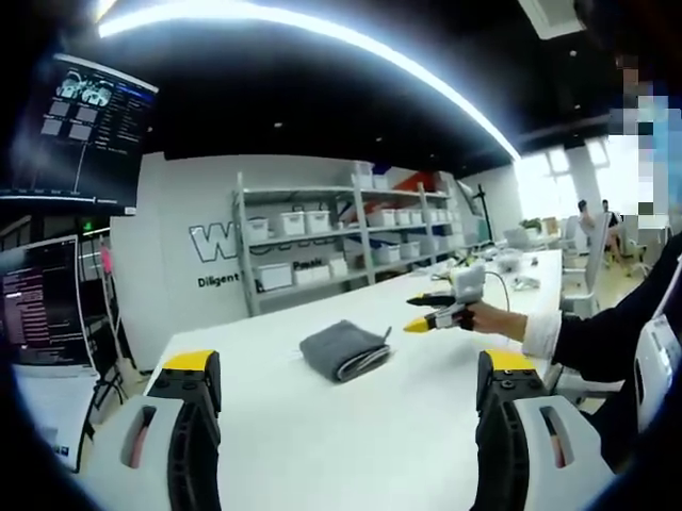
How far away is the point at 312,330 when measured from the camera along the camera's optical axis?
2.574 ft

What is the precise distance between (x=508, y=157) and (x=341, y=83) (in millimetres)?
4809

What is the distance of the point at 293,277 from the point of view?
2710 millimetres

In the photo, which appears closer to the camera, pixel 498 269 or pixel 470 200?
pixel 498 269

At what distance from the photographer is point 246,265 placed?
6.761 ft

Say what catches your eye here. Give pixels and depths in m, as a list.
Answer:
- towel [343, 349]: 0.482 m

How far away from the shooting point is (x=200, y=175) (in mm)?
2362

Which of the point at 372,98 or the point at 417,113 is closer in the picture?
the point at 372,98

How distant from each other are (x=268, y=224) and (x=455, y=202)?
4290 millimetres

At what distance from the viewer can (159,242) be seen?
1.90 metres

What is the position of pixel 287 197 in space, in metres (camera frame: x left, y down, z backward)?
(0.739, -0.724, -2.760)

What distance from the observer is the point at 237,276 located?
2.58m

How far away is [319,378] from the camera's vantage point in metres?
0.45

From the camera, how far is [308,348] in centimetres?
52.7

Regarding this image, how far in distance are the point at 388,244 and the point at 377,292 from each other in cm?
291.1

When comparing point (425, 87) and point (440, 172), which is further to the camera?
point (440, 172)

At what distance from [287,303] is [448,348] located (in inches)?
102.75

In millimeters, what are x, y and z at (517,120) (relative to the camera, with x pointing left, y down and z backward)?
(-3204, -2481, -2707)
